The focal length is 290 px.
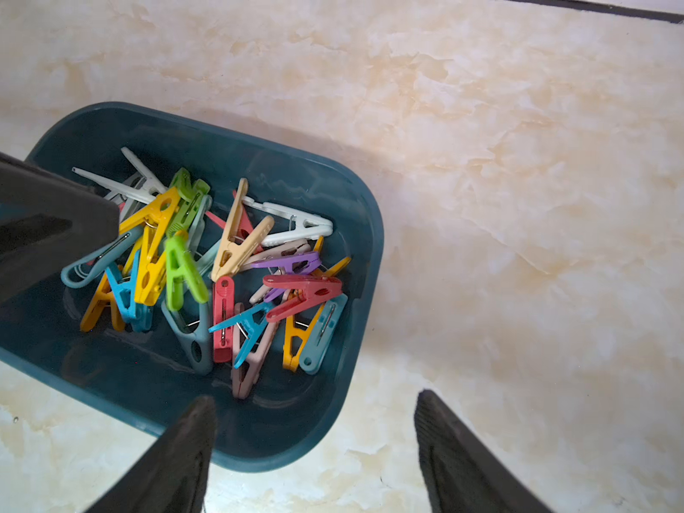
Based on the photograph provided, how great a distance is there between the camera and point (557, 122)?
281 mm

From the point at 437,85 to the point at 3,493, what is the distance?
46.2cm

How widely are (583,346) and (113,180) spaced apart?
37.4 cm

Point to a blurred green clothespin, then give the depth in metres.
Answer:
(181, 275), 0.202 metres

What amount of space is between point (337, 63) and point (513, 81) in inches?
6.83

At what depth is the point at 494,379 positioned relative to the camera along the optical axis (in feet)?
0.708

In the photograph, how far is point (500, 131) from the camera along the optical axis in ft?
0.905

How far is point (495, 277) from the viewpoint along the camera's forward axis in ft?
0.777

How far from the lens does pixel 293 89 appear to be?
282 millimetres

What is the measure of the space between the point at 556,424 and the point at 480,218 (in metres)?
0.144

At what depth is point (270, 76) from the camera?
28.6cm

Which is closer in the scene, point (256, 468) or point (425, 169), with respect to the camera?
point (256, 468)

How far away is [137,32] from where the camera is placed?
29.9 cm

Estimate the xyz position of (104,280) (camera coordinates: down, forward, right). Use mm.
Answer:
(18, 212, -189)

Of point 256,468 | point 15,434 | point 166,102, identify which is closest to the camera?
point 256,468

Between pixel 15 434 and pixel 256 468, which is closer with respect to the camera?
pixel 256 468

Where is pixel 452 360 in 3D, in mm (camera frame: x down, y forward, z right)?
(70, 217, 78)

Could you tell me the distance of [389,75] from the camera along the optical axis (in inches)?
11.43
